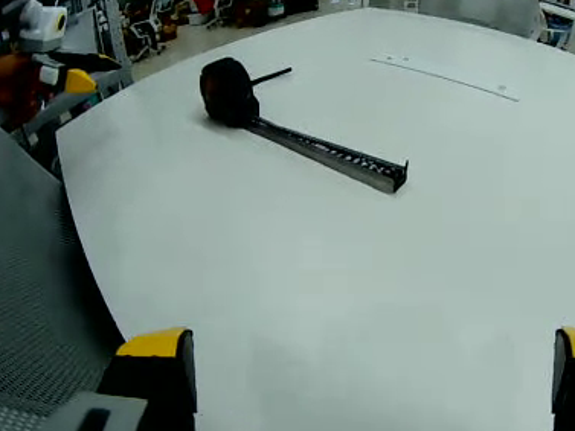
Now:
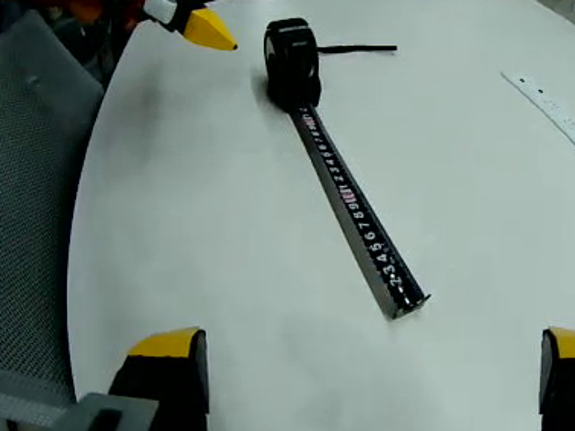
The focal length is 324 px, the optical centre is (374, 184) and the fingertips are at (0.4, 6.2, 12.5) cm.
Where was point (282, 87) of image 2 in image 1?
[229, 111]
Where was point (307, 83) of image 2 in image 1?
[247, 102]
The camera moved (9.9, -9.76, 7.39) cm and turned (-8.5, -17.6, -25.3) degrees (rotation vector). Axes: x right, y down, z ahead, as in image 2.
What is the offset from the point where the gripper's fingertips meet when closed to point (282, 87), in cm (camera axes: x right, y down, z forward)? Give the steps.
In image 1: (229, 111)
Lens distortion: significant, but it mostly cancels in the depth
Without the rotation = (229, 111) rotated by (8.5, 17.6, 25.3) degrees = (383, 32)
Disparity in x = 383 − 282 = 101 px
Pixels from centre = 383 − 374 = 9 px
Depth = (focal length × move right − pixels from centre × move ahead) / disparity = (324 × 9.9 − 9 × 7.39) / 101 = (3207.6 − 66.51) / 101 = 3141.09 / 101 = 31.1 cm
Right of the camera ≈ -9.4 cm
Down from the camera ≈ -9.9 cm
From the fingertips = (right, down, depth) − fingertips = (-9.4, -9.9, 31.1) − (0.4, 6.2, 12.5) = (-9.8, -16.1, 18.6) cm
Is that point where the fingertips would close? no
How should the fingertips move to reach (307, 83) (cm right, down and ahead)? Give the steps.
In image 1: (247, 102)
Lens distortion: significant, but it mostly cancels in the depth
Without the rotation = (247, 102) rotated by (8.5, 17.6, 25.3) degrees = (402, 29)
Disparity in x = 402 − 307 = 95 px
Pixels from centre = 402 − 374 = 28 px
Depth = (focal length × move right − pixels from centre × move ahead) / disparity = (324 × 9.9 − 28 × 7.39) / 95 = (3207.6 − 206.92) / 95 = 3000.68 / 95 = 31.6 cm
Right of the camera ≈ -6.9 cm
Down from the camera ≈ -10.4 cm
From the fingertips = (right, down, depth) − fingertips = (-6.9, -10.4, 31.6) − (0.4, 6.2, 12.5) = (-7.3, -16.6, 19.1) cm
Is that point where the fingertips would close? no
